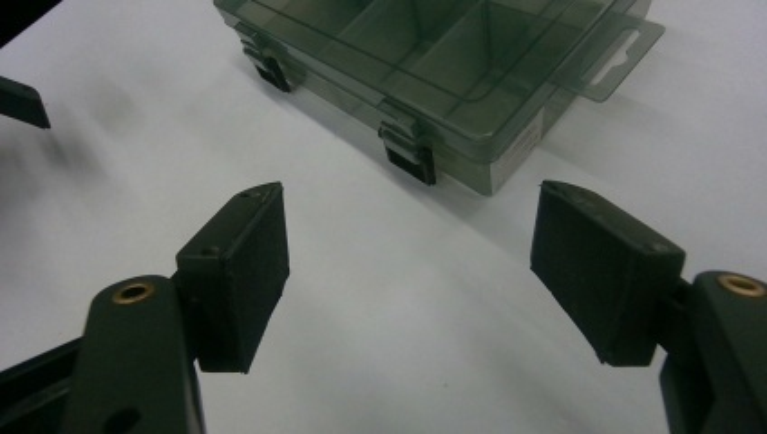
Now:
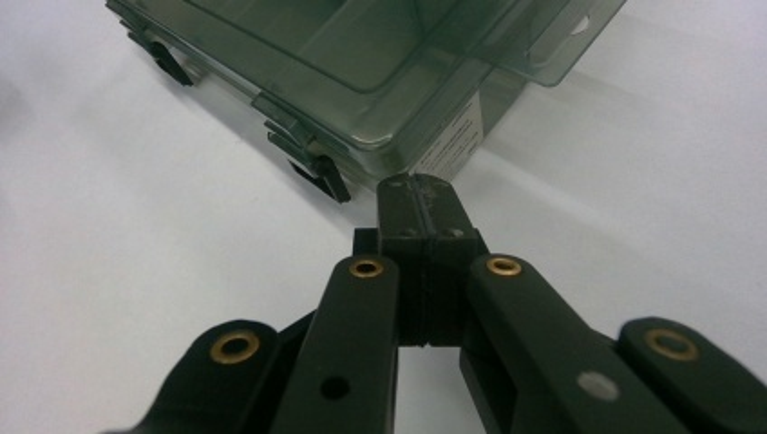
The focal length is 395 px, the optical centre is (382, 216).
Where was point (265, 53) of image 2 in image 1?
[384, 70]
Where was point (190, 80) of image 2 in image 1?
[289, 88]
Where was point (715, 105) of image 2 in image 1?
[718, 119]
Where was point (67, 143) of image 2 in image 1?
[179, 137]
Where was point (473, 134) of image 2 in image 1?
[534, 136]
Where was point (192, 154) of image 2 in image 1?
[294, 147]
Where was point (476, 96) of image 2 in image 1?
[543, 108]
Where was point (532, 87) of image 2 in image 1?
[577, 103]
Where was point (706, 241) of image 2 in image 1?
[710, 216]
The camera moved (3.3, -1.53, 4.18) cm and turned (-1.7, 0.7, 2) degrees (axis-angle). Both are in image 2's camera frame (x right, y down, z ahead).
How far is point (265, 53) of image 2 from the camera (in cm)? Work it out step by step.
In image 1: (384, 70)
Lens distortion: small
Corrected for the turn = (384, 70) rotated by (1.7, -0.7, -2) degrees = (374, 57)
Disparity in x = 374 - 265 = 109 px
Pixels from centre = 374 - 382 = -8 px
Depth = (focal length * move right - pixels from centre * move ahead) / disparity = (395 * 3.3 - (-8) * 4.18) / 109 = (1303.5 - (-33.44)) / 109 = 1336.94 / 109 = 12.3 cm
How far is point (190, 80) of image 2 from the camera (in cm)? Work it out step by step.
In image 1: (289, 88)
Lens distortion: small
Corrected for the turn = (289, 88) rotated by (1.7, -0.7, -2) degrees = (278, 78)
Disparity in x = 278 - 190 = 88 px
Pixels from centre = 278 - 382 = -104 px
Depth = (focal length * move right - pixels from centre * move ahead) / disparity = (395 * 3.3 - (-104) * 4.18) / 88 = (1303.5 - (-434.72)) / 88 = 1738.22 / 88 = 19.8 cm
